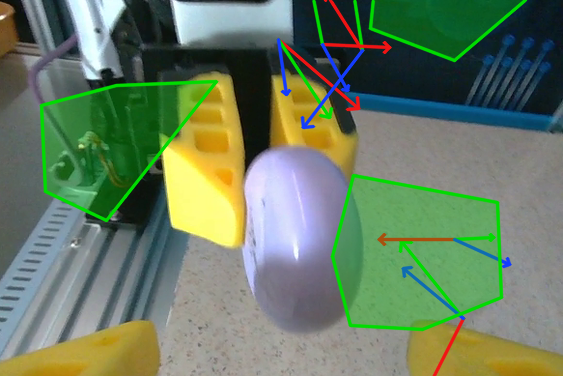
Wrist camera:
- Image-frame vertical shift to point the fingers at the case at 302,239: up
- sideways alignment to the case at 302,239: 0.5 cm to the right
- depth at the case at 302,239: 8.6 cm
